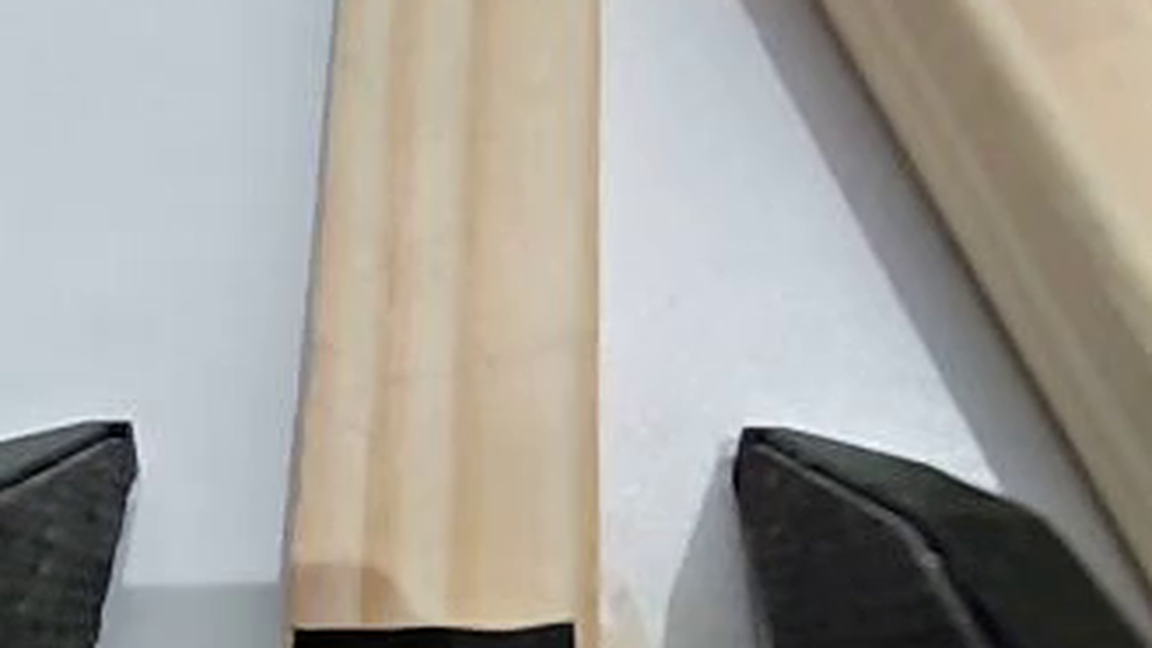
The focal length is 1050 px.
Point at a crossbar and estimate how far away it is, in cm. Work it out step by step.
Position in the image: (446, 190)
Endpoints: (315, 231), (595, 243)
Span in pixels = √((595 - 315)² + (243 - 231)²) = 280 px
Real span ≈ 2.7 cm
Depth = focal length · real span / span in pixels = 1050 · 2.7 / 280 = 10.1 cm
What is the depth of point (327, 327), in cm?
9.8
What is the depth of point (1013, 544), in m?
0.068
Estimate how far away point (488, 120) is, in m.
0.103
